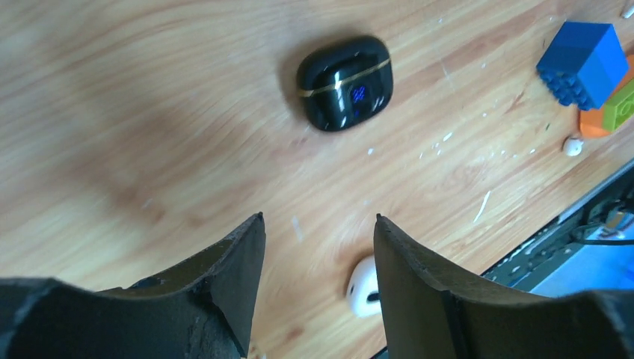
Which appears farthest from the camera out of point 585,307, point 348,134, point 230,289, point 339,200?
point 339,200

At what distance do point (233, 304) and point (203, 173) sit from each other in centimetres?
9.1

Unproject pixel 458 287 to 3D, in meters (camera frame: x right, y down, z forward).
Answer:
(0.032, 0.025, 0.076)

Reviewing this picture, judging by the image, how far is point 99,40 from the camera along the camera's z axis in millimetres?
126

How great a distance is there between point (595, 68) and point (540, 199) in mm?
168

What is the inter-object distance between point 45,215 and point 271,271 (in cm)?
12.8

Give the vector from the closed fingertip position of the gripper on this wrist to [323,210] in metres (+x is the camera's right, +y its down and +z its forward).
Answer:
(0.002, 0.002, 0.070)

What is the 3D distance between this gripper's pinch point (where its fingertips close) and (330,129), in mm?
51

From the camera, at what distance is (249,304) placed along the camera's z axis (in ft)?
0.39

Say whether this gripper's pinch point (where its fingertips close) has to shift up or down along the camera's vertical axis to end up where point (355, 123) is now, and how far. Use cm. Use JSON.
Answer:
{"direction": "up", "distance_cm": 4.9}

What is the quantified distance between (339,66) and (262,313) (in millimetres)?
181

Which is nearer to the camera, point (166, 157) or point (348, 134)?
point (166, 157)

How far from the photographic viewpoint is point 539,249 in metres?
0.42

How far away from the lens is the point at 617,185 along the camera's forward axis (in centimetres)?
44.2

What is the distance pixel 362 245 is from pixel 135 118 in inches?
7.00

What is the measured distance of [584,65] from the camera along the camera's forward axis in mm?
230

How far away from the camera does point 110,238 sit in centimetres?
16.2

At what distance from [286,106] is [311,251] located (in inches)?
4.25

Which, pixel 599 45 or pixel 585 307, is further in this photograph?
pixel 599 45

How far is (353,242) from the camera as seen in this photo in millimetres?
248

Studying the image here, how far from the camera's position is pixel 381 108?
0.585ft

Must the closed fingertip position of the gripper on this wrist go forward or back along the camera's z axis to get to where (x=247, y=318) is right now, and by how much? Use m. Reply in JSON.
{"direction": "back", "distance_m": 0.034}

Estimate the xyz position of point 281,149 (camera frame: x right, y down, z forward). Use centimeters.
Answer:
(-2.4, -1.9, 18.4)

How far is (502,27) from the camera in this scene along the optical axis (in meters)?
0.22

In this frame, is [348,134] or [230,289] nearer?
[230,289]

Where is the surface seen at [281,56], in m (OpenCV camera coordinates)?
(-0.021, -0.063, 0.161)

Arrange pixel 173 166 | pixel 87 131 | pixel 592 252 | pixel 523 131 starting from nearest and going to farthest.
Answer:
pixel 87 131, pixel 173 166, pixel 523 131, pixel 592 252
